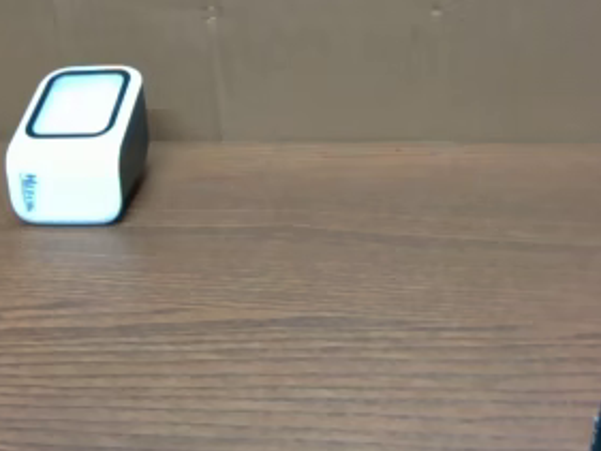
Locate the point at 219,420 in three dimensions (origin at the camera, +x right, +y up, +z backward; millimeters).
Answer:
(-41, -97, -354)

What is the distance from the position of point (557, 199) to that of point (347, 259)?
0.177 metres

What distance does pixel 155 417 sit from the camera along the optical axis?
35.6cm

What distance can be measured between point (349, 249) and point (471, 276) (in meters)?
0.083

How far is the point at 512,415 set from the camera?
1.152 ft

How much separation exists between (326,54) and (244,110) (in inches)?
3.71

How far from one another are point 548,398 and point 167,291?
0.231 meters

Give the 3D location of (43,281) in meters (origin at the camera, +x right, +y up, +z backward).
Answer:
(-0.175, -0.038, -0.466)

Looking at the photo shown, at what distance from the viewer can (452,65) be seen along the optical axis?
60.5cm

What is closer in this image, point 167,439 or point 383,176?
point 167,439

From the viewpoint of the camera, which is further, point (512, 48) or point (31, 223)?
point (512, 48)

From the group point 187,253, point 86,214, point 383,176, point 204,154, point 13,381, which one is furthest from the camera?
point 204,154

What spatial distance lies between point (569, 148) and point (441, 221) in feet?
0.568

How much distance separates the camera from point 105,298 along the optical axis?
44.6 centimetres

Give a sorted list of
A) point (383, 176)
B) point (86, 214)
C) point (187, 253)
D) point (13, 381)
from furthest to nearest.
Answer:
point (383, 176), point (86, 214), point (187, 253), point (13, 381)

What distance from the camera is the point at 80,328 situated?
420mm

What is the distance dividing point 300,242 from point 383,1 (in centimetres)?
23.4

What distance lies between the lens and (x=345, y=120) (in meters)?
0.642

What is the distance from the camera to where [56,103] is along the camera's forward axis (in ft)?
1.791

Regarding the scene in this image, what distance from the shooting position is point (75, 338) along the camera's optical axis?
41.2 centimetres

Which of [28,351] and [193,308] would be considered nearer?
[28,351]

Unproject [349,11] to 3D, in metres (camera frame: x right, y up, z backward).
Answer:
(0.042, 0.186, -0.593)

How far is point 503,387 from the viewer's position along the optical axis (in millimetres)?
369
